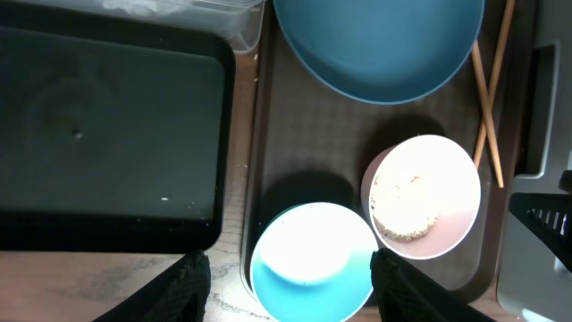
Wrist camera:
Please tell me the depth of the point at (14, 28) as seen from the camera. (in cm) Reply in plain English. The camera is 24.1 centimeters from the point at (14, 28).
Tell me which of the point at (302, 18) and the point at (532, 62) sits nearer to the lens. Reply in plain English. I'd say the point at (302, 18).
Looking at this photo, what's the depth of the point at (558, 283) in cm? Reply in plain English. The camera is 29.7 centimeters from the point at (558, 283).
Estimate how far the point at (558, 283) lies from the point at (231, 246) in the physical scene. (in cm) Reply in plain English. They're about 33.8 centimeters apart.
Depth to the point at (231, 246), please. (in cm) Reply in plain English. That's 29.2 centimeters.
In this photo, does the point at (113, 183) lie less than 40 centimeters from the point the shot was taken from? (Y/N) Y.
